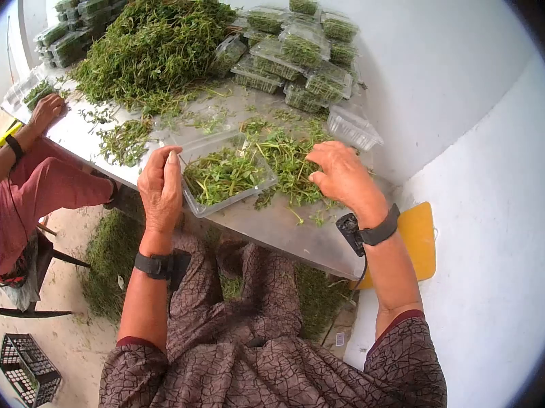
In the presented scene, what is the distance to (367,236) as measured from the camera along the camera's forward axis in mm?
266

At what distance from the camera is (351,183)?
0.876 feet

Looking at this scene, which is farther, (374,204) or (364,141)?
(364,141)

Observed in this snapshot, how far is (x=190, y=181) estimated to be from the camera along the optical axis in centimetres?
28.0

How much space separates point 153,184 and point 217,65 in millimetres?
367

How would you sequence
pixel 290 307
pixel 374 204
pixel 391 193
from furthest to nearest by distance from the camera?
pixel 391 193
pixel 290 307
pixel 374 204

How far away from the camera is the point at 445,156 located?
2.380ft

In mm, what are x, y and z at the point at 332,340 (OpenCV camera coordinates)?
(331, 727, 912)

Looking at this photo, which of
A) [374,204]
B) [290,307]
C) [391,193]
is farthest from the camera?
[391,193]

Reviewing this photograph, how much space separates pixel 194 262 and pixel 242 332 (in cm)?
19.6

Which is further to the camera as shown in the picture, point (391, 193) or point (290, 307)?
point (391, 193)

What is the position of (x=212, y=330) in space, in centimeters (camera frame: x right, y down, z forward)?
(-11.3, 24.7, 34.2)

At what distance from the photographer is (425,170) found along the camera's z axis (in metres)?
0.87

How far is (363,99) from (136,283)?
0.81 meters

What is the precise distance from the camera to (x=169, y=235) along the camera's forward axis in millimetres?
260

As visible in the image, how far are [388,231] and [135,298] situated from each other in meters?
0.36

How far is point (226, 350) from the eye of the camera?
0.26 metres

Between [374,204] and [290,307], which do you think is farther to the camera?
[290,307]

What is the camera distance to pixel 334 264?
33.7 cm

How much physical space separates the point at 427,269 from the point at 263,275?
68.3cm

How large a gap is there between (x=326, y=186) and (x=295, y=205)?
0.254 ft

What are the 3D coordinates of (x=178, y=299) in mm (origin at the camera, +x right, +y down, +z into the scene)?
(-208, 215, 400)

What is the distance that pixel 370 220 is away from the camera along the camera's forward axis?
25.4 cm
